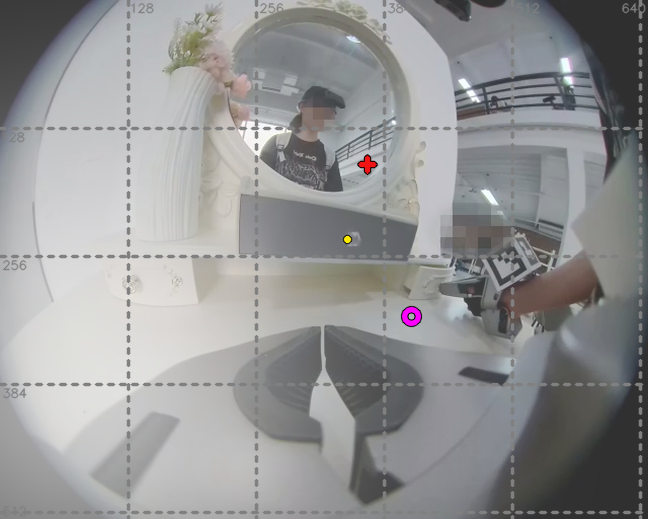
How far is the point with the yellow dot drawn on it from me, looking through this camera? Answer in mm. 170
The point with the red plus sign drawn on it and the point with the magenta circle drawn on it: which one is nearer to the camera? point with the magenta circle drawn on it
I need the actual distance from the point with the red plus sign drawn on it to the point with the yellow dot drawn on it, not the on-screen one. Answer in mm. 3648
